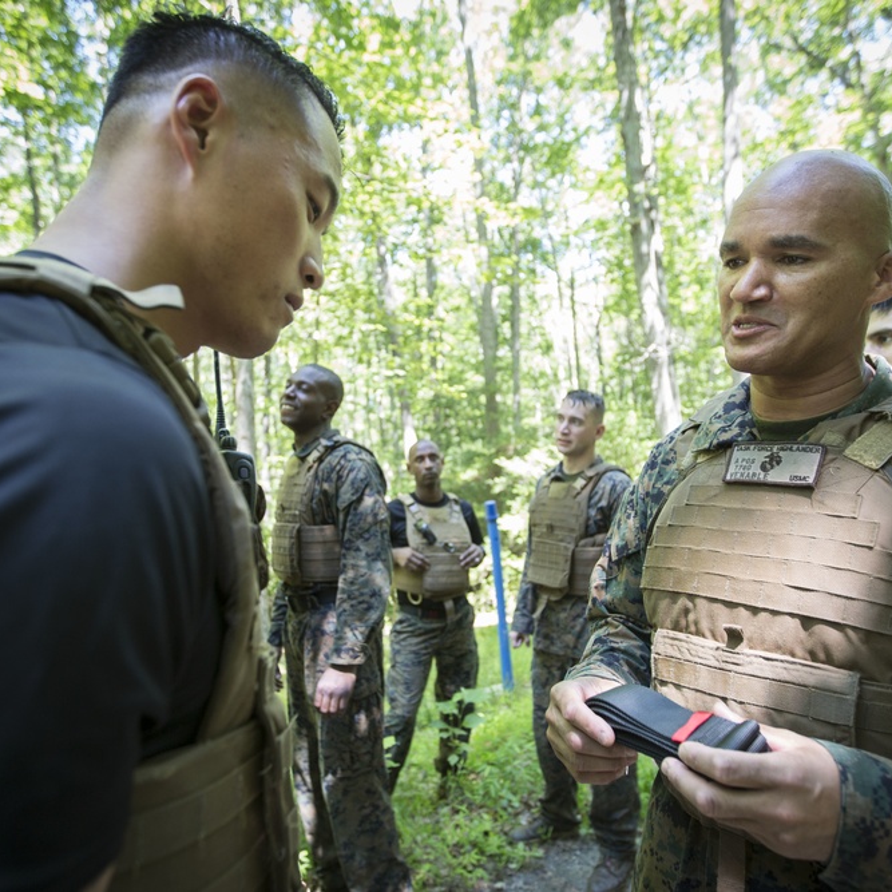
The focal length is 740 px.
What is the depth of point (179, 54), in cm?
108.3
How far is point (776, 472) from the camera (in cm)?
130.2
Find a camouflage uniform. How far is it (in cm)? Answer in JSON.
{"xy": [551, 666], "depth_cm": 291.1}
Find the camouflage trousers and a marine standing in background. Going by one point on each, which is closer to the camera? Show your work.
Camouflage trousers: pixel (565, 788), depth: about 271.5 cm
Marine standing in background: pixel (431, 611), depth: about 315.8 cm
Compare the depths: 271.5 < 315.8
Answer: camouflage trousers
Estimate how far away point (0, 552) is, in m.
0.751
